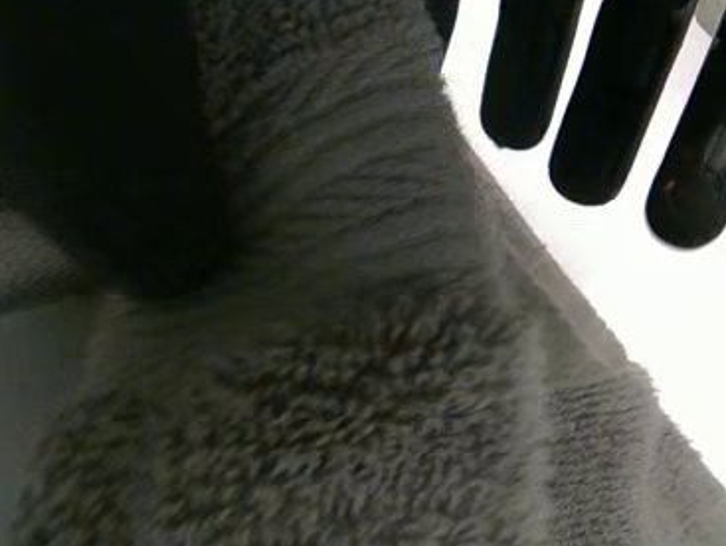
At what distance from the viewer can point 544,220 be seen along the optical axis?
1.202 ft

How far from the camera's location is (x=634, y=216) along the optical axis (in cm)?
40.0

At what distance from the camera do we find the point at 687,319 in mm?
375

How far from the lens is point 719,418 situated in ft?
1.137

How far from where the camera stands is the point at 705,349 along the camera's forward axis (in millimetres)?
369

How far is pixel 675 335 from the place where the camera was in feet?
1.197
